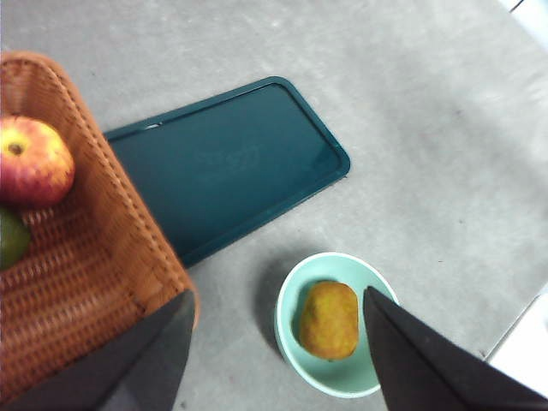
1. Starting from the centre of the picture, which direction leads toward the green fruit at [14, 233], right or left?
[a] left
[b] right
[a]
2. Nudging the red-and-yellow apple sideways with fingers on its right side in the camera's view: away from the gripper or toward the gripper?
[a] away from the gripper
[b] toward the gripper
[a]
